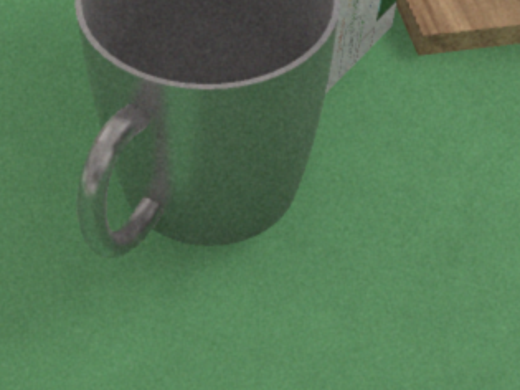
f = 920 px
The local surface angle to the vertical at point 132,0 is 2°.
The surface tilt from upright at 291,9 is 2°.
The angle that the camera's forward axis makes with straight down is 37°.
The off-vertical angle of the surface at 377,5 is 0°.
